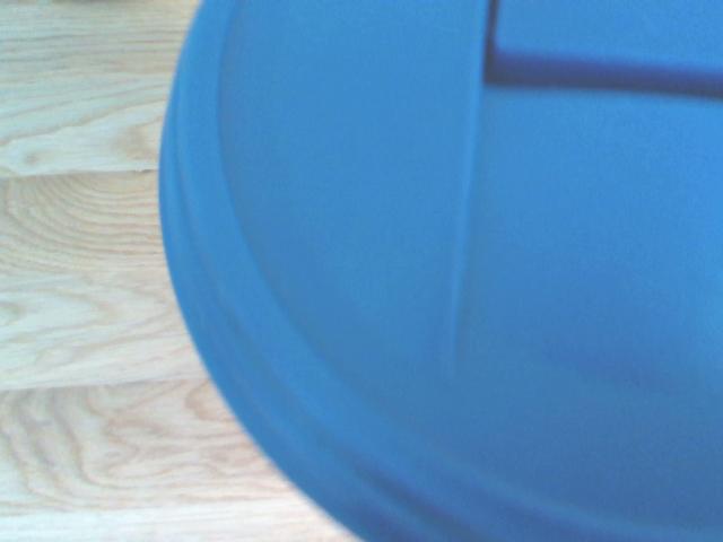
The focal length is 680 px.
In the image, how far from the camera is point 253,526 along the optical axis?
0.262m

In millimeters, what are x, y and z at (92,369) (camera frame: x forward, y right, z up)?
(284, -111, -43)

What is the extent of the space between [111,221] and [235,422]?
10.9 centimetres

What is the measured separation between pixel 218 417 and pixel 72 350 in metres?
0.068

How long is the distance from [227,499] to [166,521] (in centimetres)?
2.4

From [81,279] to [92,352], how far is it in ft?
0.111

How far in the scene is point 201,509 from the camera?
0.264m

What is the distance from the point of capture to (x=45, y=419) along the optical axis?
0.276 meters

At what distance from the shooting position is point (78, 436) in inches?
10.77

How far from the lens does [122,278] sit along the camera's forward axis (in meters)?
0.299

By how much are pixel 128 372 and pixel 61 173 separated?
10.2 cm

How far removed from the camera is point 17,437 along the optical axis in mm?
274

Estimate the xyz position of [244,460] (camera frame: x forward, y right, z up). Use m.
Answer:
(0.270, -0.046, -0.077)

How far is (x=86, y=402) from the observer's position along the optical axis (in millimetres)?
279

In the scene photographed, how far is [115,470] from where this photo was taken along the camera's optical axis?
269 millimetres

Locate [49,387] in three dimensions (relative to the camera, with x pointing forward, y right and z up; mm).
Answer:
(281, -128, -50)

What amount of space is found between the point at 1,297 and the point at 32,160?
0.220 ft

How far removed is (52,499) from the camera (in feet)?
0.869
